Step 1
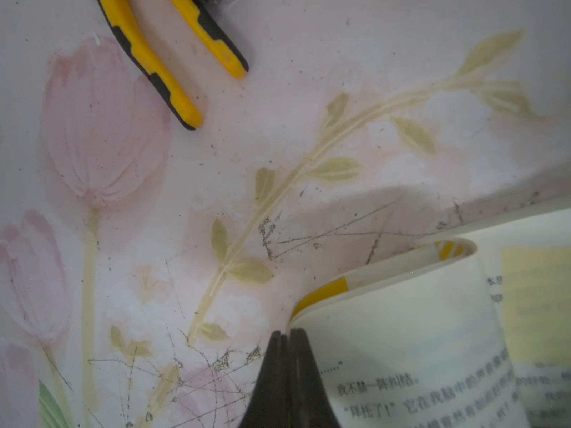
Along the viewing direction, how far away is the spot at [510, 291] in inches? It's roughly 4.6 inches from the lens.
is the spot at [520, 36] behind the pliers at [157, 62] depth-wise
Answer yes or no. no
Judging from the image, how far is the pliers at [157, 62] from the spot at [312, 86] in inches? About 3.5 inches apart.
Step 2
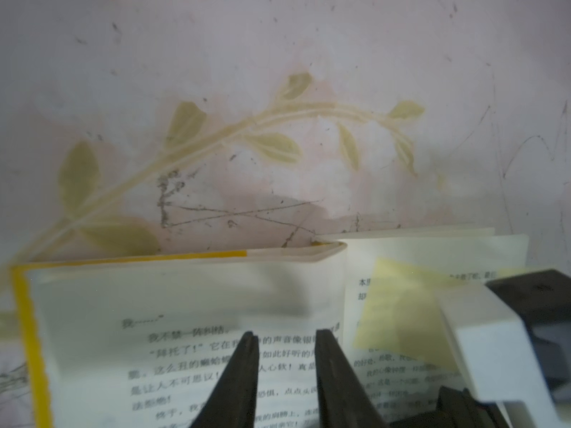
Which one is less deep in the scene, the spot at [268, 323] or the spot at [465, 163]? The spot at [268, 323] is closest.
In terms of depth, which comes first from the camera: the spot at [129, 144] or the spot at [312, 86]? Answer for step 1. The spot at [312, 86], by the look of it.
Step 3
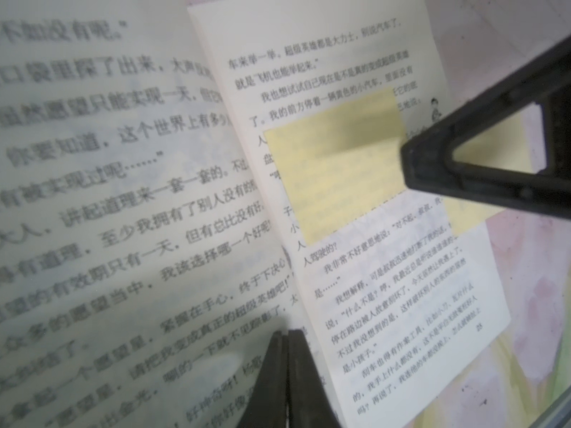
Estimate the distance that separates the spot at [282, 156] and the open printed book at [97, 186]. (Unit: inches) Estimated: 2.6 inches.
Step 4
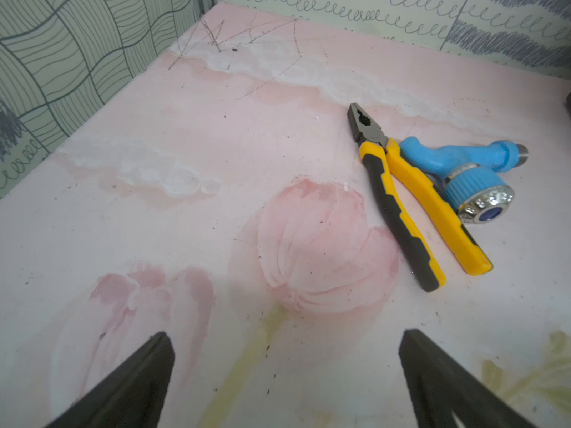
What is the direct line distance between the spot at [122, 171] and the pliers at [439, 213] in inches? Straight line: 10.3 inches.
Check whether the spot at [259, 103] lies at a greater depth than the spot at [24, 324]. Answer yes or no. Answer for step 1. no
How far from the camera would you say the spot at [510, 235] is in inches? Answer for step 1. That's 4.6 inches.
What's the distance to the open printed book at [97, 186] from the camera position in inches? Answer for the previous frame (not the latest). Estimated at 2.8 inches.
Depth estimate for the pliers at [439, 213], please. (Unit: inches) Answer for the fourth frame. 7.2 inches.
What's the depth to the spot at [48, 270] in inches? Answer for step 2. 3.8 inches, roughly.
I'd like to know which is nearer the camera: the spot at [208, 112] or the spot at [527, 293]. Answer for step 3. I'd say the spot at [208, 112].
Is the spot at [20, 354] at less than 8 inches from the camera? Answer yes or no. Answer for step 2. yes
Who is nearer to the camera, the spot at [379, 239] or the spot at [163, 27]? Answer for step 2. The spot at [163, 27], by the look of it.
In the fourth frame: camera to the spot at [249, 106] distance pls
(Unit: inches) I'd estimate 10.1 inches.
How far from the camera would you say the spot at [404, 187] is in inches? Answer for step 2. About 6.0 inches.
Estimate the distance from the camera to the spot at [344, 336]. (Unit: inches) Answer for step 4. Somewhere near 5.9 inches.
